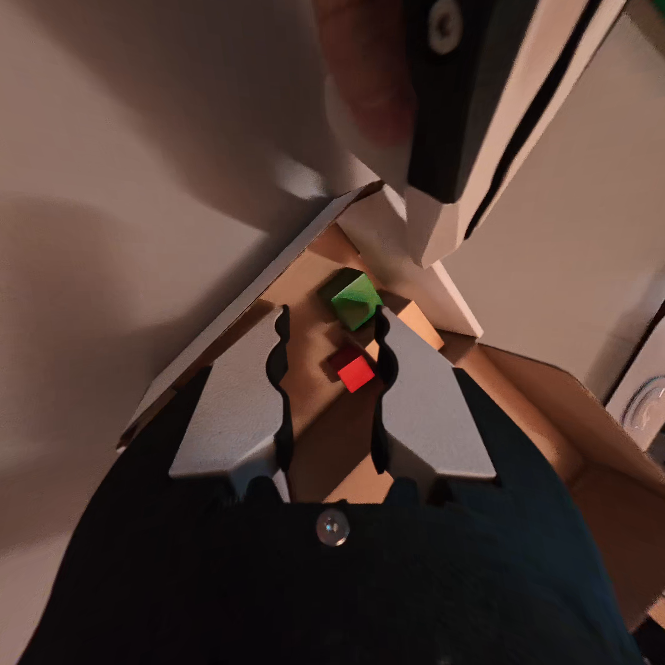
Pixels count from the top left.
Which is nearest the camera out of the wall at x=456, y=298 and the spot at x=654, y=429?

the wall at x=456, y=298

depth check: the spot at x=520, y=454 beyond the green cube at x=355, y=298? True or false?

false

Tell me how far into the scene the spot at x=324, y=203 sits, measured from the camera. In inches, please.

6.4 in

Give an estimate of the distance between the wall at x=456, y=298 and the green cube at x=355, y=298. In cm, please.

5.3 cm

